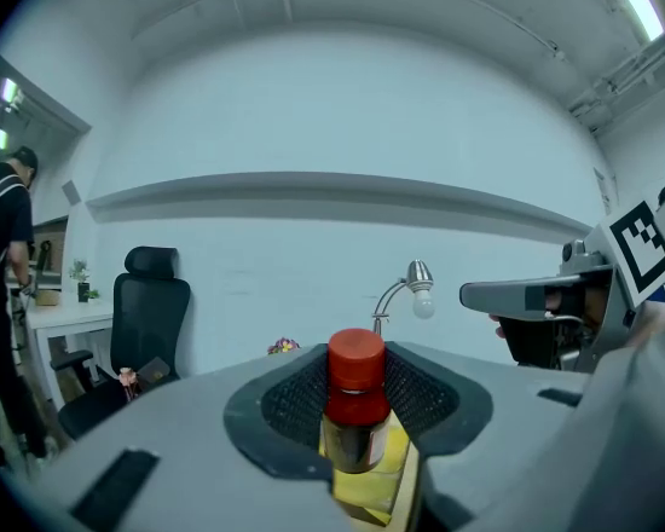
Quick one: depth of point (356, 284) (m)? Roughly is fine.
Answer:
0.83
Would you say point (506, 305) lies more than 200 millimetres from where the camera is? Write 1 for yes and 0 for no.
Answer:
0
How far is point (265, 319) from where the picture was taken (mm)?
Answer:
838
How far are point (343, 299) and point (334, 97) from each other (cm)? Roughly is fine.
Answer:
101
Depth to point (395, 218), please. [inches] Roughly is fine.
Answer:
33
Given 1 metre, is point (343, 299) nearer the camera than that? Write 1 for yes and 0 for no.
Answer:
1
